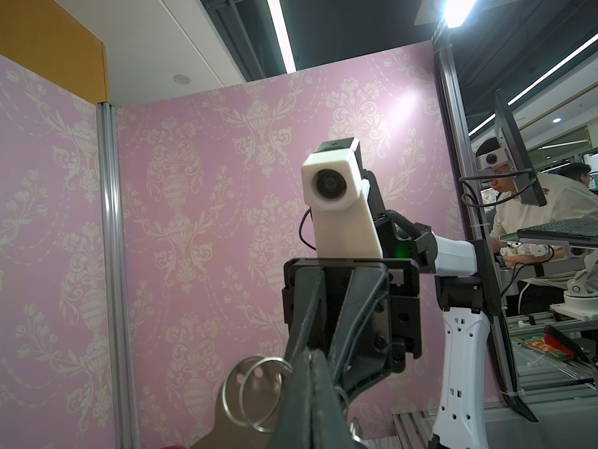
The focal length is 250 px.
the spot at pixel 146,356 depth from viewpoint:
75.1 centimetres
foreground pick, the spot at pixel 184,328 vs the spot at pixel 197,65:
the spot at pixel 184,328
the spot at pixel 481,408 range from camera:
36.2 centimetres
